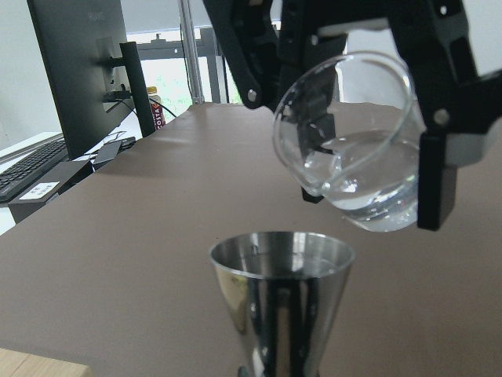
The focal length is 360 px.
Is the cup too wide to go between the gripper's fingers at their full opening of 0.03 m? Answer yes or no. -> yes
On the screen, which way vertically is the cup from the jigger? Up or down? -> up
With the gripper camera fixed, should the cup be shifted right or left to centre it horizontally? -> left
